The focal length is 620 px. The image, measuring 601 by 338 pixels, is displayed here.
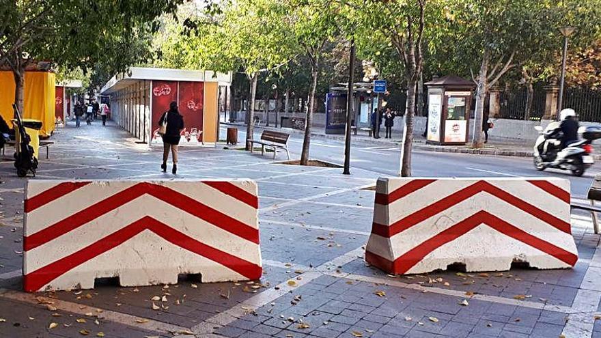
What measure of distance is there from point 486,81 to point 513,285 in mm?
24208

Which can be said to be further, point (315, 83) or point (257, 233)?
point (315, 83)

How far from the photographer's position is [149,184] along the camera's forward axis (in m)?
5.91

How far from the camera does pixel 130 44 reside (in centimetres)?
1916

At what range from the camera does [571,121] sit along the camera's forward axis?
18.2m

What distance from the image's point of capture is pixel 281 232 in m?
8.30

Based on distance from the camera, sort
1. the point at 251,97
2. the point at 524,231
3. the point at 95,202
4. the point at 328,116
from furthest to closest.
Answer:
the point at 328,116, the point at 251,97, the point at 524,231, the point at 95,202

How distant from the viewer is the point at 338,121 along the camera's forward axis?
1550 inches

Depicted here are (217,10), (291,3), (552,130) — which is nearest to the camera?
(217,10)

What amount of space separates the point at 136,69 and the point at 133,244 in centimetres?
1865

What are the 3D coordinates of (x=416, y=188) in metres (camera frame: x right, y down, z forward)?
(1.21, 0.20, 6.54)

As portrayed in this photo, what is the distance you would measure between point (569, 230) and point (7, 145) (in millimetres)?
18657

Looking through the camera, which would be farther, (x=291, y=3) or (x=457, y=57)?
(x=457, y=57)

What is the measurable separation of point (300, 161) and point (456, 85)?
13027 millimetres

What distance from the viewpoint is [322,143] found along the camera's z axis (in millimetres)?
30781

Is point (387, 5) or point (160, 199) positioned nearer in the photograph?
point (160, 199)

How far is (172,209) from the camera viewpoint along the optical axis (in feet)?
19.6

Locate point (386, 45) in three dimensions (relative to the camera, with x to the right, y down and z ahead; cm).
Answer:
(220, -317, 1602)

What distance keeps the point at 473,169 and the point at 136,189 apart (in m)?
15.1

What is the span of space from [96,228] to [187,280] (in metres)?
1.00

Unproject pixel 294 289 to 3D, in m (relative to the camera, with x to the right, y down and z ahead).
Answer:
(-0.05, 1.13, 5.87)

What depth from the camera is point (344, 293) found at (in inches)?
227

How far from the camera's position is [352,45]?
15.1 meters
